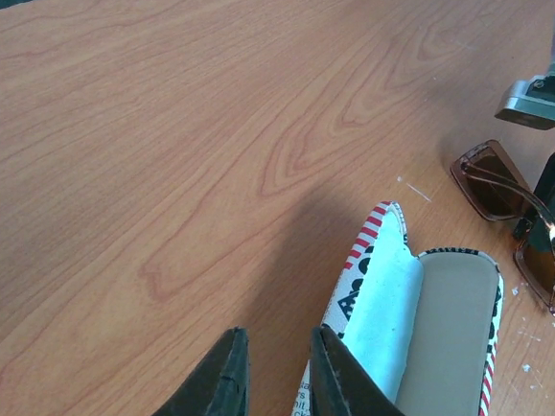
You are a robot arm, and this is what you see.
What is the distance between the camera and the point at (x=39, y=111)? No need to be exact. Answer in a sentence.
I'd say 9 in.
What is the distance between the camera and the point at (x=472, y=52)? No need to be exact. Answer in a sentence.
I'd say 16 in.
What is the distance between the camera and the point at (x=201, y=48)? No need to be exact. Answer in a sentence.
I'd say 11 in.
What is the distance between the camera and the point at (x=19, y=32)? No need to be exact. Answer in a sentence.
I'd say 9 in.
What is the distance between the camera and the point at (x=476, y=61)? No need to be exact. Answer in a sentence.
I'd say 16 in.
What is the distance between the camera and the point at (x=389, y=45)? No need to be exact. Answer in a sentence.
I'd say 14 in.
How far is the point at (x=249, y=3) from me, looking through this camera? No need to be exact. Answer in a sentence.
The point at (x=249, y=3) sits about 13 in away.
